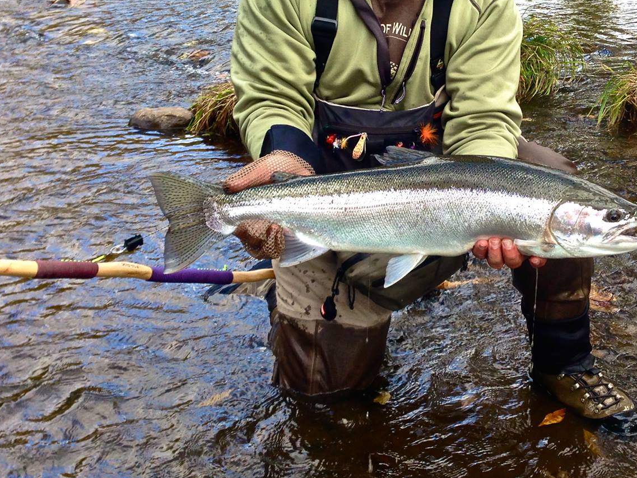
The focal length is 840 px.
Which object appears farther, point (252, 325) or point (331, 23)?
point (252, 325)

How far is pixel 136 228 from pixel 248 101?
1954 mm

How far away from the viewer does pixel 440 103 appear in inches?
152

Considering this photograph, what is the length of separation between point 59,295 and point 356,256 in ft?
6.45

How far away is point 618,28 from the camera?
28.7 ft

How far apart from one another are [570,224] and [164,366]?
6.86ft

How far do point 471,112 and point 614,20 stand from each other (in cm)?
620

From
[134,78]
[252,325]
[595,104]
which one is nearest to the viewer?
[252,325]

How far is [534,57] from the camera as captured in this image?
7167 mm

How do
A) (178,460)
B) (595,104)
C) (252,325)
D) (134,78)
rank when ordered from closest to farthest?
(178,460) → (252,325) → (595,104) → (134,78)

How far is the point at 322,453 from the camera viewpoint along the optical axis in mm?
3588

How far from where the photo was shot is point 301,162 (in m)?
3.48

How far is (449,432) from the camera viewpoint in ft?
12.0

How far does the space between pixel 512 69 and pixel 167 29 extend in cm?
658

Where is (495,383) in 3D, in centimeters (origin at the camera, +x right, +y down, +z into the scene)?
(83, 68, 391)

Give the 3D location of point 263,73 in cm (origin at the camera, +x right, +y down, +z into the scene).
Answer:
(-24, -73, 369)

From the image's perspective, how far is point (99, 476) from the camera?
3507mm

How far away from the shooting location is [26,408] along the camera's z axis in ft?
12.8

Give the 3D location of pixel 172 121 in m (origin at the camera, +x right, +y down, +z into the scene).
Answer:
(-1.19, -0.97, 7.01)

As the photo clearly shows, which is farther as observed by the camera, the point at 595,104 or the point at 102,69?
the point at 102,69

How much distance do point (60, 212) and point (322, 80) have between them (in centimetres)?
256

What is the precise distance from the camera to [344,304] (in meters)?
3.74

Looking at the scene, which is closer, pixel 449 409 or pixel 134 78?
pixel 449 409
